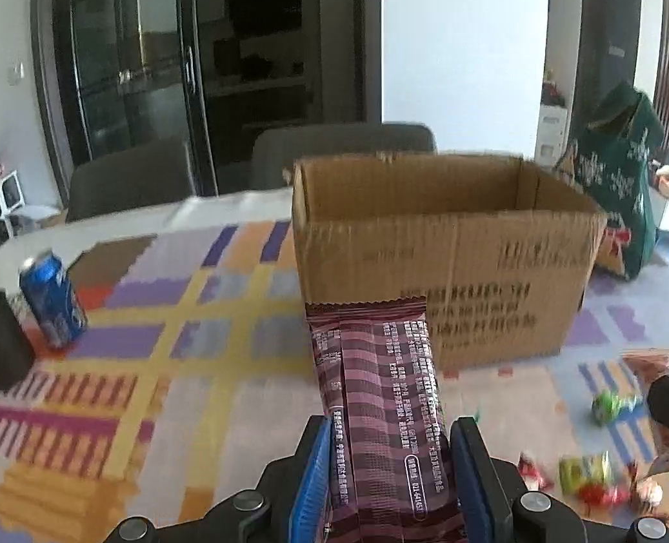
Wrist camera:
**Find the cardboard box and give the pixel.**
x=448, y=276

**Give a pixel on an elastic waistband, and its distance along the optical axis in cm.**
I don't see an elastic waistband.

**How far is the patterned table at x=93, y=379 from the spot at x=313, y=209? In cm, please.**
29.0 cm

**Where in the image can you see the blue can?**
x=52, y=298

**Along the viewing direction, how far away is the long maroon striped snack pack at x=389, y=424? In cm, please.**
11.0 cm

